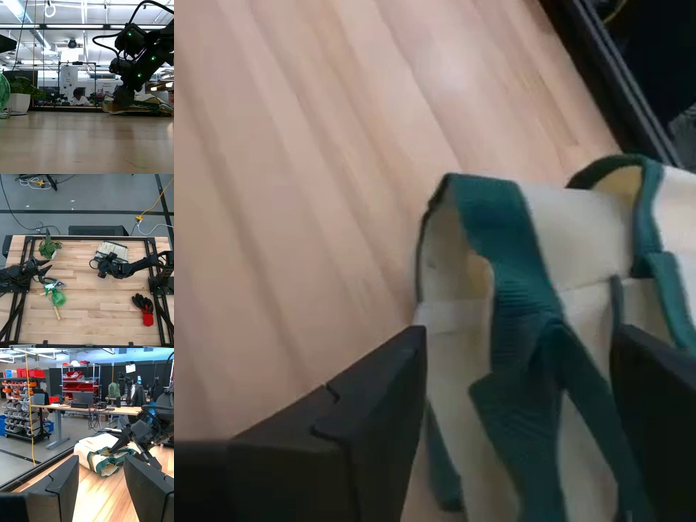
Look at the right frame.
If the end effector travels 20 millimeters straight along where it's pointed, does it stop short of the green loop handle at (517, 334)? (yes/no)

No

